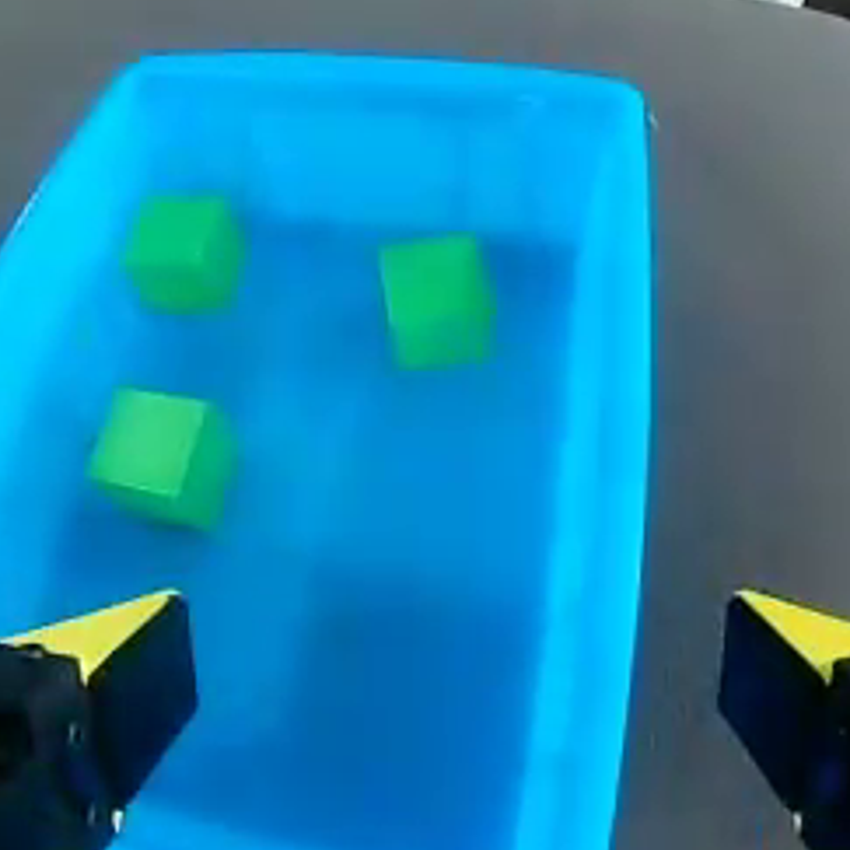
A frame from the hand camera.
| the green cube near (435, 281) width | 0.030 metres |
